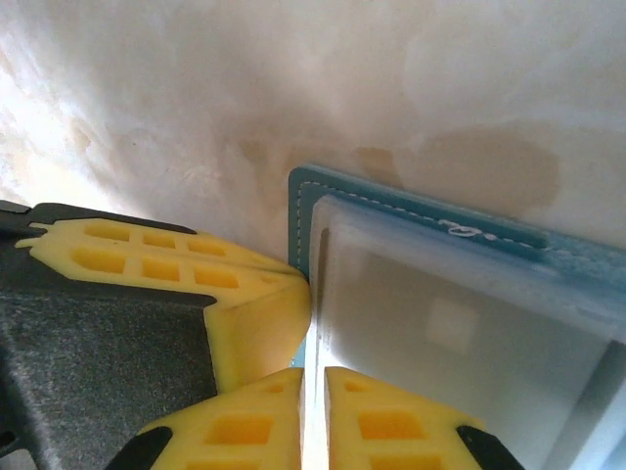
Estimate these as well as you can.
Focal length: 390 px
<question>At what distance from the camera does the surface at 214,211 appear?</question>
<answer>12.5 centimeters.</answer>
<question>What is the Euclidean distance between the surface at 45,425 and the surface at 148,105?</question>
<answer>9.4 centimeters.</answer>
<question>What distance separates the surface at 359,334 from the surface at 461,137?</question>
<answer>5.0 centimeters.</answer>
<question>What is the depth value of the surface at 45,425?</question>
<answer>6.6 centimeters.</answer>
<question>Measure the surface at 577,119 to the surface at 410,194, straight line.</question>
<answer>3.2 centimeters.</answer>
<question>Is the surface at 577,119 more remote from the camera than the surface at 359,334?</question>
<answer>No.</answer>
